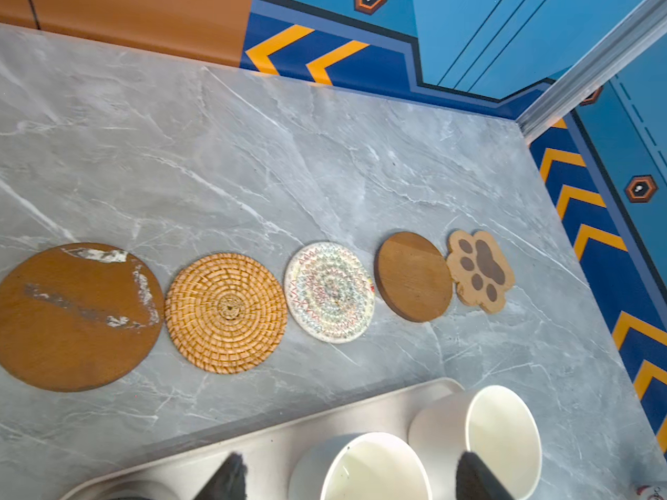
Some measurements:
> Estimate the rattan coaster at pixel (x=226, y=316)'s real width, not how big it looks in the image.
about 10.4 cm
> How far does the rattan coaster at pixel (x=226, y=316) lie from the point of view of this shot?
about 32.4 cm
